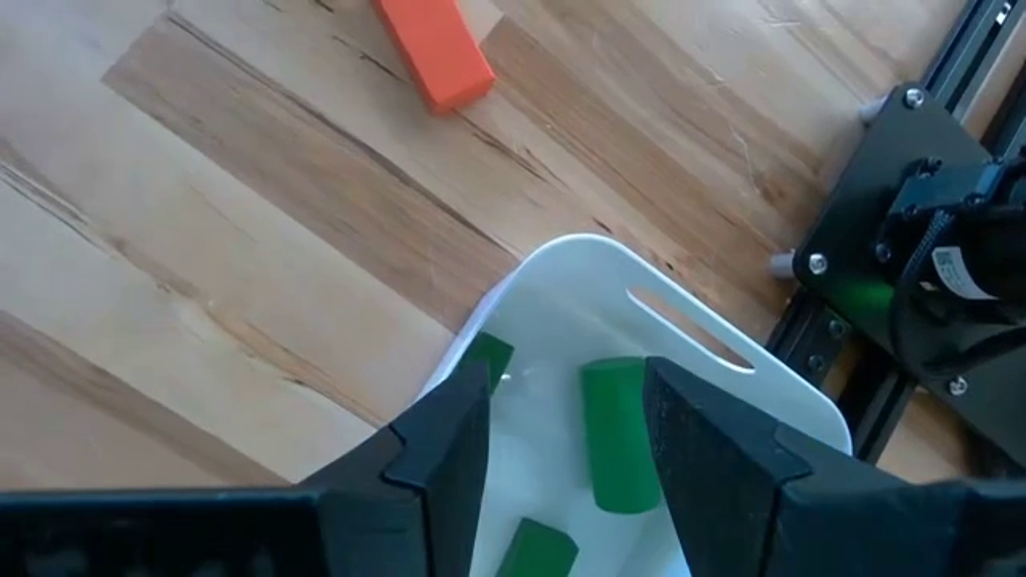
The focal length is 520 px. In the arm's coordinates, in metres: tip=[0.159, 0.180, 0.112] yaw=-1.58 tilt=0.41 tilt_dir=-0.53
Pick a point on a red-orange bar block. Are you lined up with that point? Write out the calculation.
Red-orange bar block: pixel (446, 63)
Spot straight below the gripper: (495, 336)
Offset right in the image ≈ -0.019 m
Offset up in the image ≈ 0.114 m
Image right, in the arm's axes = (cos(yaw), sin(yaw)) = (cos(-1.58), sin(-1.58)) = (-0.009, -1.000)
Image up, in the arm's axes = (-sin(yaw), cos(yaw)) = (1.000, -0.009)
Move = offset right · image right + offset up · image up = -0.019 · (-0.009, -1.000) + 0.114 · (1.000, -0.009) = (0.114, 0.018) m
Goal = tip + move = (0.159, 0.180) + (0.114, 0.018) = (0.273, 0.198) m
Length of the move = √(0.114² + 0.018²) = 0.115 m
Lined up (within 0.02 m)? 0.115 ≥ 0.02, so no
